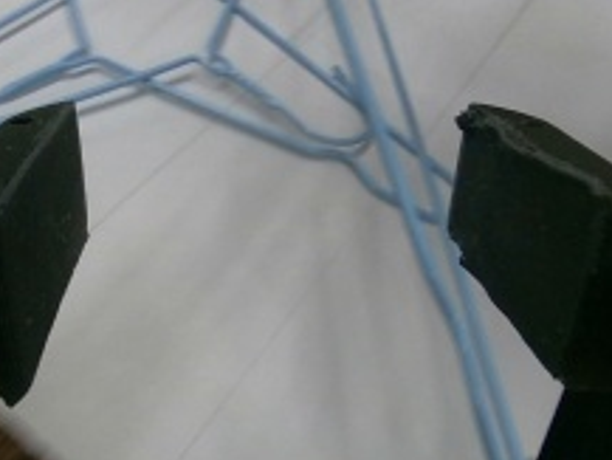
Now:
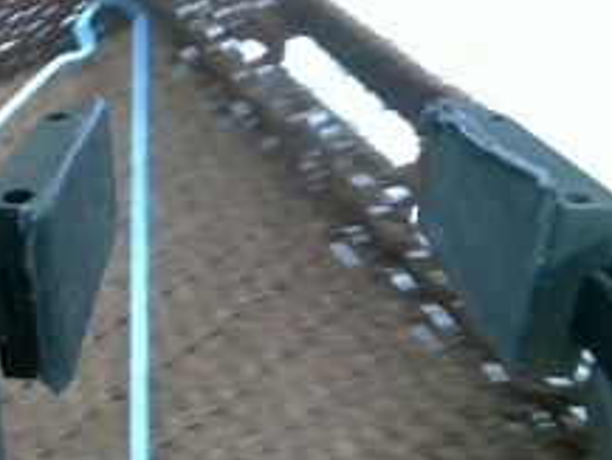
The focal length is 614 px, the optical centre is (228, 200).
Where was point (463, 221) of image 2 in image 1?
on the gripper
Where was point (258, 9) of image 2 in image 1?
out of view
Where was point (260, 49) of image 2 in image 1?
out of view
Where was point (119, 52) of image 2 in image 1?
out of view
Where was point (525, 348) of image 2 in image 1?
on the gripper
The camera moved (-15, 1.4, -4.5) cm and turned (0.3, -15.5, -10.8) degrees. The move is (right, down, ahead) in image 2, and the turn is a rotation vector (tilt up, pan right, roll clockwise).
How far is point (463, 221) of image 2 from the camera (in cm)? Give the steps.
Same point in image 1: it moves with the camera, so can't triangulate
Depth by eye ≈ 10.2 cm
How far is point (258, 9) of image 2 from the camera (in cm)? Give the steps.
Same point in image 1: out of view, so can't triangulate
Depth by eye ≈ 27.7 cm
